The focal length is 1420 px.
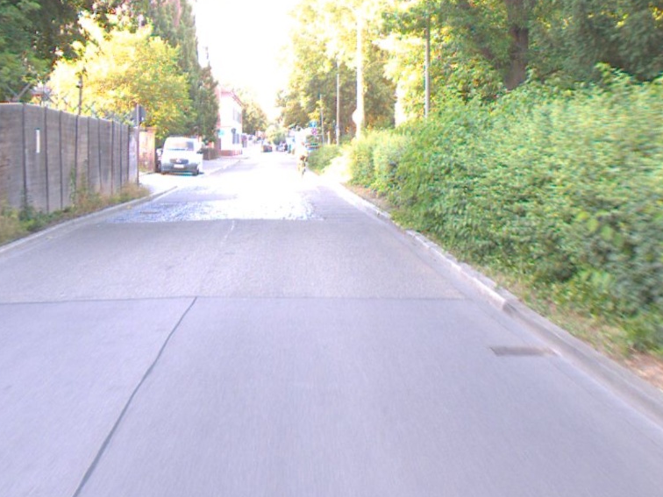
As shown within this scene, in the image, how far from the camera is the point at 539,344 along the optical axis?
1165cm

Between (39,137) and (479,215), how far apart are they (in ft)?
40.4

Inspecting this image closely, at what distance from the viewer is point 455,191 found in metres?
18.3

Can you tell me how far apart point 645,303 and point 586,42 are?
6.93m

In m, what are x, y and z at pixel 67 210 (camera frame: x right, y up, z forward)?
(-5.75, 0.78, 30.73)

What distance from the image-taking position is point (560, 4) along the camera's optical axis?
60.0 ft

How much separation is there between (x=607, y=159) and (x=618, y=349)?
185cm

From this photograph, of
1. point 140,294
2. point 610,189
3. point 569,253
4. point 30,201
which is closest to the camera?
point 610,189

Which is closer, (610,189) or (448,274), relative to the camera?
(610,189)

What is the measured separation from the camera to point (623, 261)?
10094mm

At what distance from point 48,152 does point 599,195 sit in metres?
18.4

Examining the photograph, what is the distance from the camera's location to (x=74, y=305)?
14738 millimetres

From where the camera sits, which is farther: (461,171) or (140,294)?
(461,171)

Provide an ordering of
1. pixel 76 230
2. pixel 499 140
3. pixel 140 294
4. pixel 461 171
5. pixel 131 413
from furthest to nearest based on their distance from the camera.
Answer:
pixel 76 230
pixel 461 171
pixel 499 140
pixel 140 294
pixel 131 413

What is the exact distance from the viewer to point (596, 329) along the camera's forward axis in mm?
11696

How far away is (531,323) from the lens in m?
12.6

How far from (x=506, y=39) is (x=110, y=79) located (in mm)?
37344

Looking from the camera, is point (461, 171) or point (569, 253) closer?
point (569, 253)

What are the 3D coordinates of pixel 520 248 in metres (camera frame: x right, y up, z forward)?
(2.15, 0.00, 16.23)

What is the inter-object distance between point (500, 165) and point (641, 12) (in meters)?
2.56

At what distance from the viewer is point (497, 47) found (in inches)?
1612

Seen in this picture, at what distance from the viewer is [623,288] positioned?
1106cm

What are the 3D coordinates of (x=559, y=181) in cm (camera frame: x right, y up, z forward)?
(209, 59, 1296)
